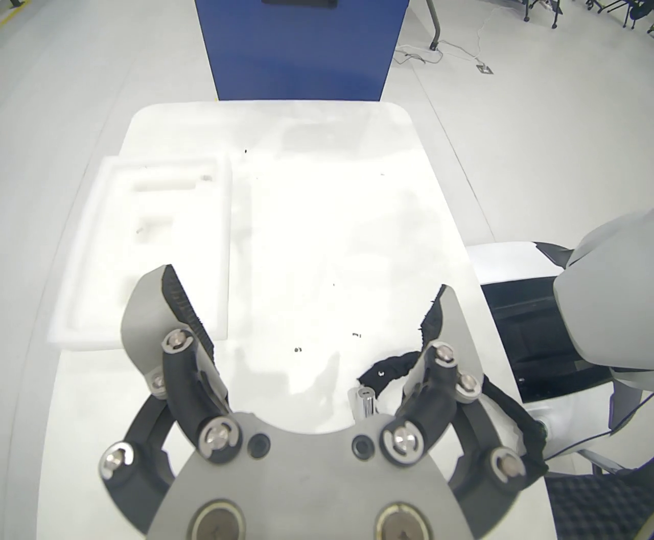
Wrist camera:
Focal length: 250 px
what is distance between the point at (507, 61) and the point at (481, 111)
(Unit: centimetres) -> approximately 104.8 centimetres
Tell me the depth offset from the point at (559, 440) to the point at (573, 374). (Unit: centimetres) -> approximately 9.0 centimetres
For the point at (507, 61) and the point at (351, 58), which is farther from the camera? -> the point at (507, 61)
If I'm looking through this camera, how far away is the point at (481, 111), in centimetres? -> approximately 163.3 centimetres
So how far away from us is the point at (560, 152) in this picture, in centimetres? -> approximately 152.7 centimetres
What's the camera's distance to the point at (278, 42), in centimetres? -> approximately 48.1 centimetres
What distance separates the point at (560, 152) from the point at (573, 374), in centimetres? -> approximately 176.1 centimetres
